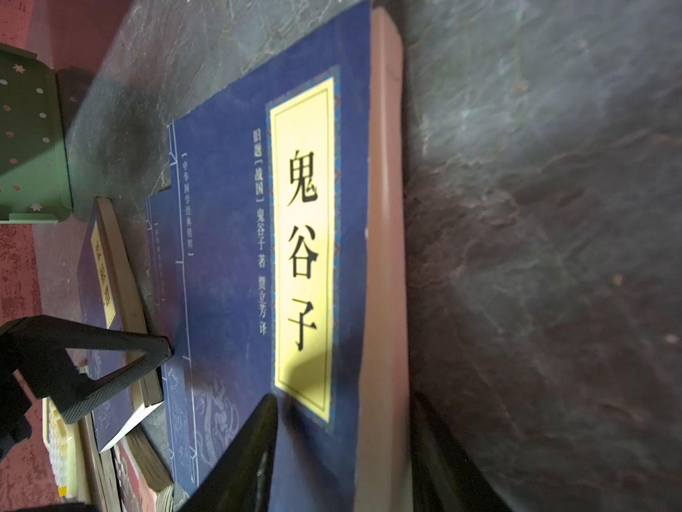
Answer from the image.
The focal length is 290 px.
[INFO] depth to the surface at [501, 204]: 8 centimeters.
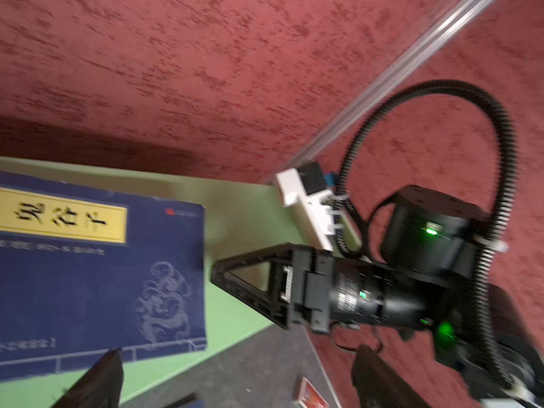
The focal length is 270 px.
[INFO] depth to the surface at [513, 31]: 63 centimeters.
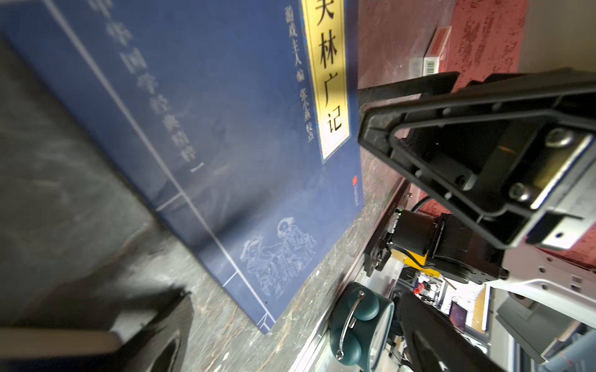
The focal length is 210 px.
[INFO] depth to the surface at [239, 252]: 10 centimeters.
